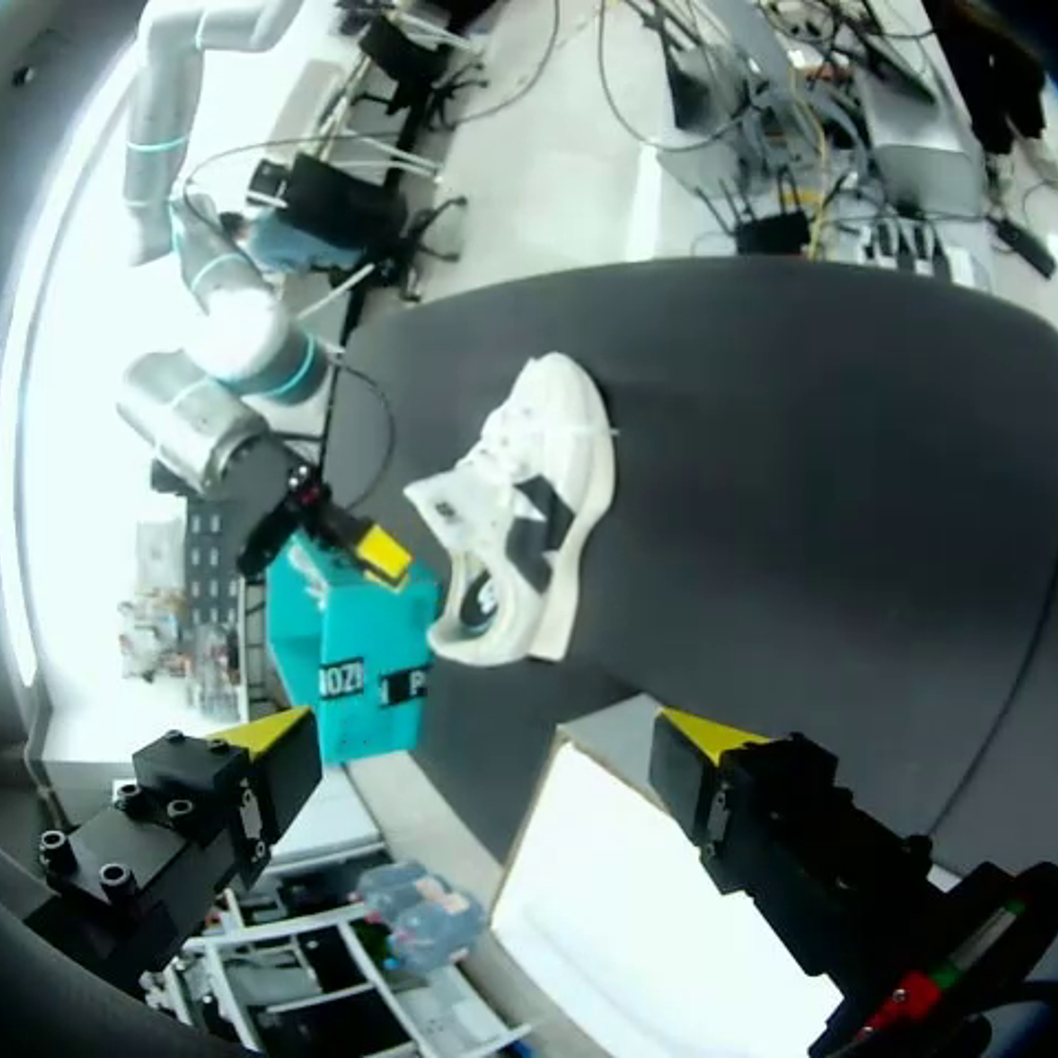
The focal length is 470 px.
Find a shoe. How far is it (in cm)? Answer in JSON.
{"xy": [514, 512], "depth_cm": 37.8}
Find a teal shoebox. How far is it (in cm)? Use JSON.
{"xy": [347, 638], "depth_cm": 55.2}
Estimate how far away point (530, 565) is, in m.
0.386
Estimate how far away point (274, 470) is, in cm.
36.4
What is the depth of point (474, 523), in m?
0.364
